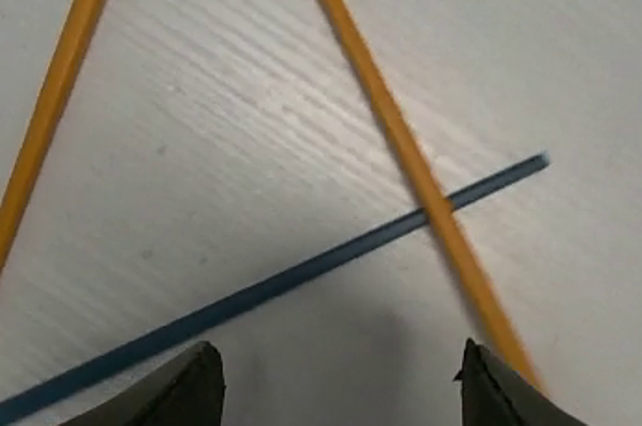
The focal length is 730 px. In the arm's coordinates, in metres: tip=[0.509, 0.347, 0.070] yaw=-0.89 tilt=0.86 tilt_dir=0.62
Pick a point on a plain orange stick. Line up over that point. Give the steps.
Plain orange stick: pixel (34, 145)
Where the gripper would land: (336, 334)
Offset right in the picture: about -0.077 m
Offset up in the picture: about 0.050 m
Picture right, in the arm's axes = (cos(yaw), sin(yaw)) = (cos(-0.89), sin(-0.89)) = (0.629, -0.777)
Picture up, in the arm's axes = (-sin(yaw), cos(yaw)) = (0.777, 0.629)
Move = offset right * picture right + offset up * picture up = -0.077 * (0.629, -0.777) + 0.050 * (0.777, 0.629) = (-0.010, 0.091) m
New position = tip + move = (0.509, 0.347) + (-0.010, 0.091) = (0.499, 0.438) m
Distance to move = sqrt((-0.010)^2 + 0.091^2) = 0.092 m
Lined up already (within 0.02 m)? 0.092 >= 0.02, so no
